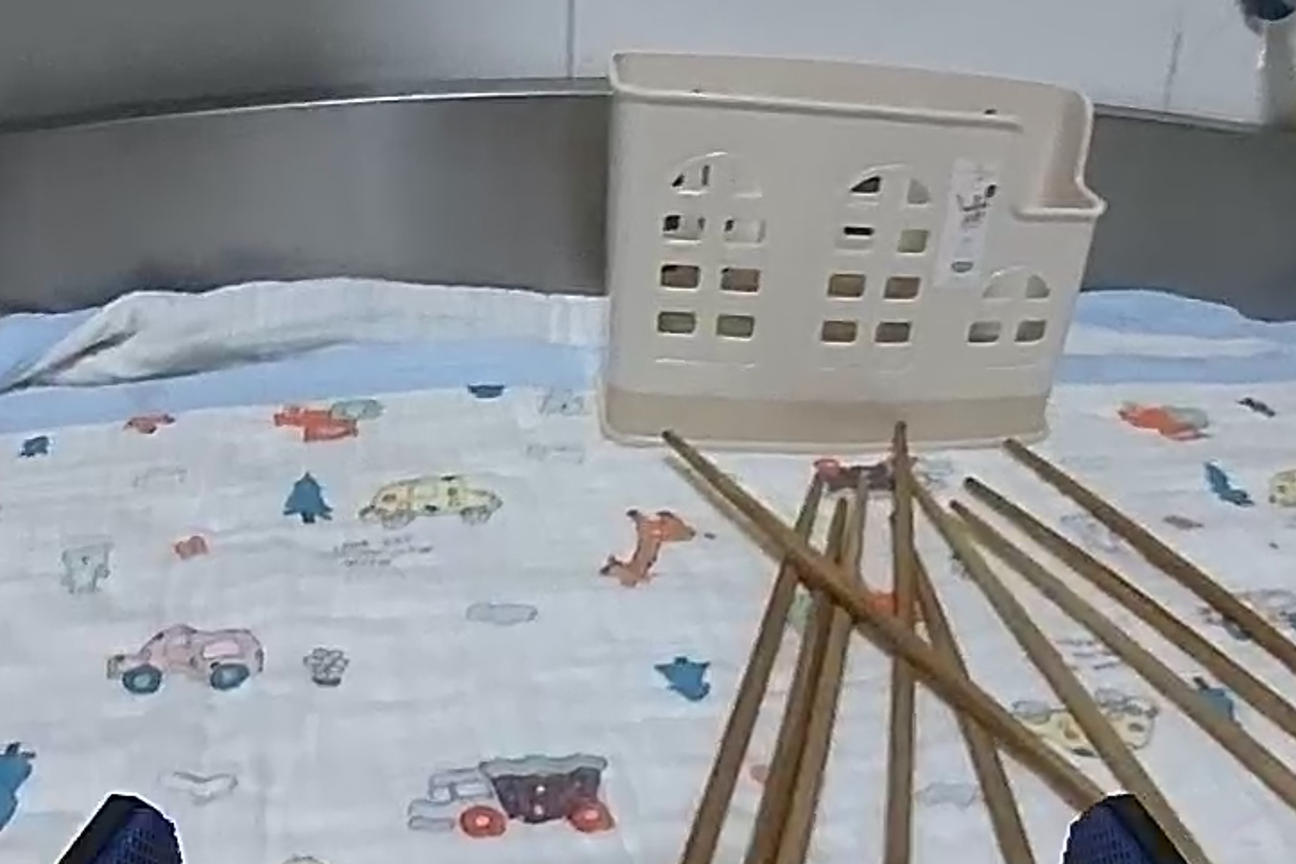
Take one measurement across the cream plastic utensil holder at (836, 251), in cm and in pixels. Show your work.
Real size ≈ 15.4 cm
Edge pixels: (845, 444), (859, 66)
Size in pixels = √((859 − 845)² + (444 − 66)²) = 378 px
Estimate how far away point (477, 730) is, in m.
0.311
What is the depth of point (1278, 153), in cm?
53.5
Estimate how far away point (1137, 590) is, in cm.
36.3
